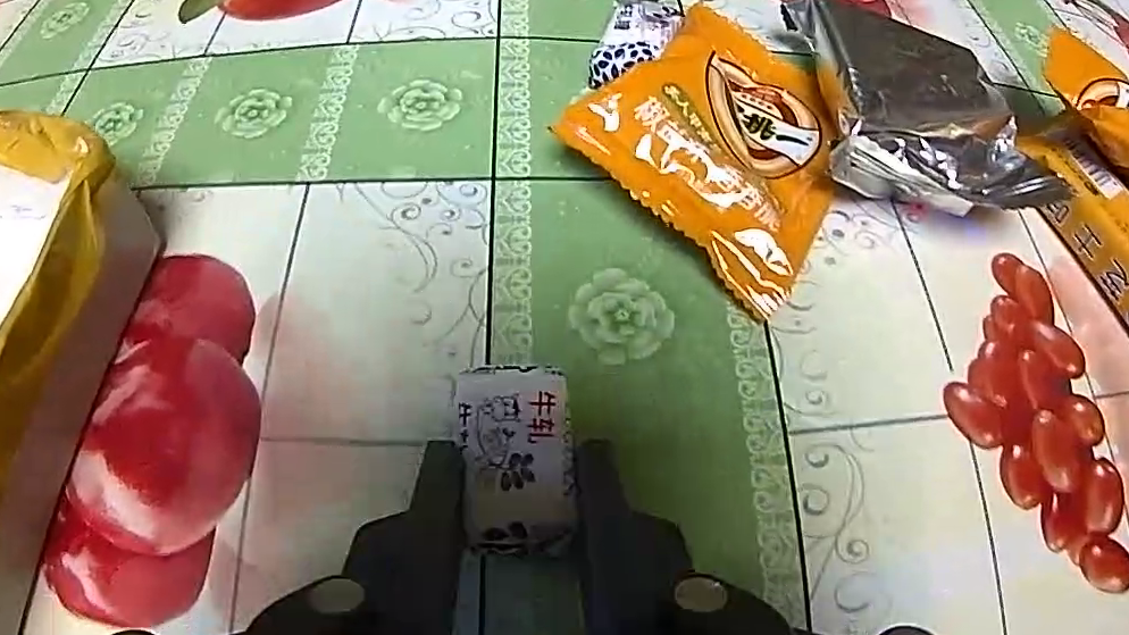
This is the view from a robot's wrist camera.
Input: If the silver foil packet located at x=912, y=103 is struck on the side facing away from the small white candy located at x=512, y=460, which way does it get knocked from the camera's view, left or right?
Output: left
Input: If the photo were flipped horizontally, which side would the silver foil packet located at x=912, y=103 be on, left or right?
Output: left
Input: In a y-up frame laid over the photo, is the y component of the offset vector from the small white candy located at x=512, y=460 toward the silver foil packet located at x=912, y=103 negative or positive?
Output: positive
